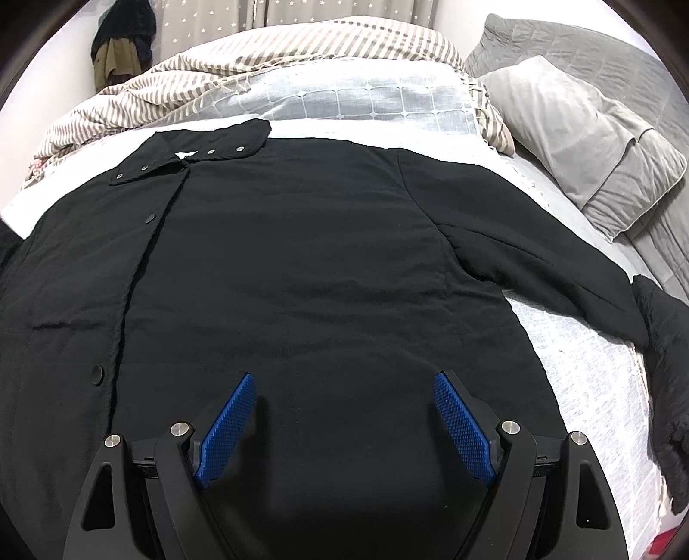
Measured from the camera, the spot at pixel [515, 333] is 0.17 metres away.
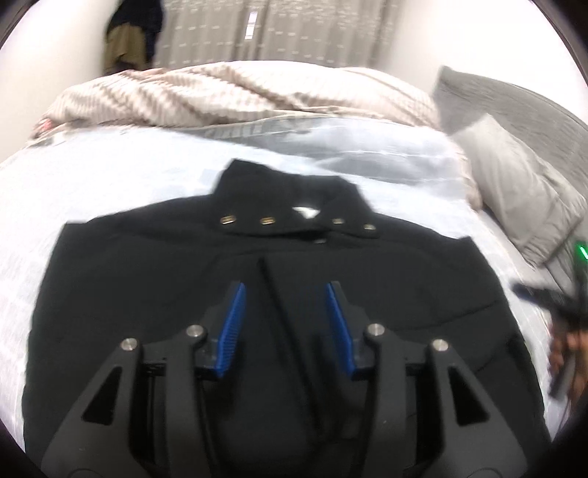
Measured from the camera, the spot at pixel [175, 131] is 0.50 metres away.
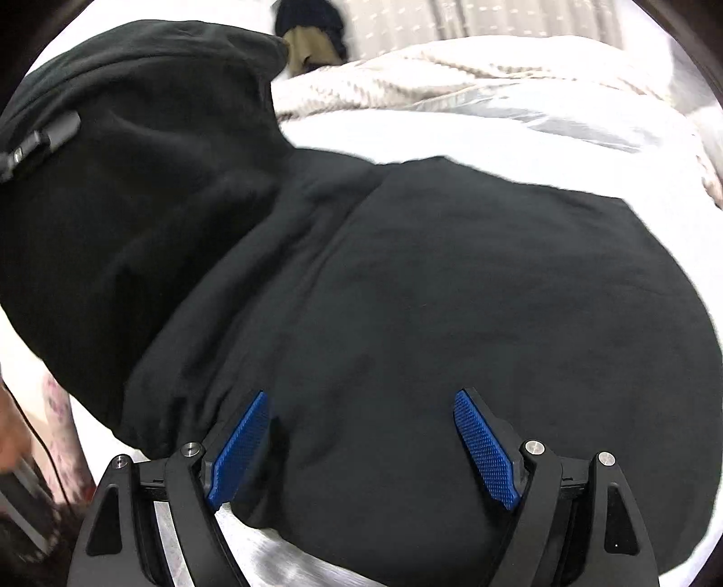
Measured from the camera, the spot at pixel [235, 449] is 0.08 metres away.
